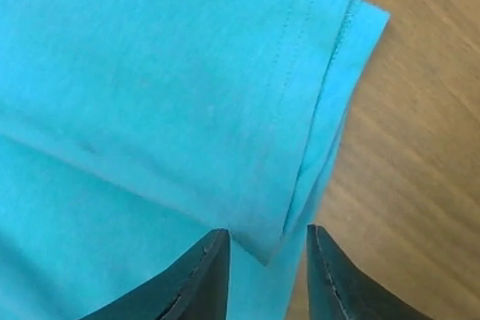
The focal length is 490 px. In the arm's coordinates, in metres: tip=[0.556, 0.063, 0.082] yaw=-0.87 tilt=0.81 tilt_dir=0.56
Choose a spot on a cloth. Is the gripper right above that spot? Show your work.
Cloth: at (123, 72)
Going straight down, the gripper lands at: (254, 217)
Gap right in the image ≈ -0.047 m
Gap up in the image ≈ 0.056 m
Image right, in the arm's axes = (cos(yaw), sin(yaw)) = (cos(-0.87), sin(-0.87)) = (0.645, -0.764)
Image up, in the arm's axes = (-sin(yaw), cos(yaw)) = (0.764, 0.645)
Move = gap right × image right + gap up × image up = -0.047 × (0.645, -0.764) + 0.056 × (0.764, 0.645) = (0.012, 0.072) m
New position = tip + move = (0.556, 0.063) + (0.012, 0.072) = (0.568, 0.135) m
Distance to move = √(0.012² + 0.072²) = 0.073 m
Lined up (within 0.02 m)? 0.073 ≥ 0.02, so no
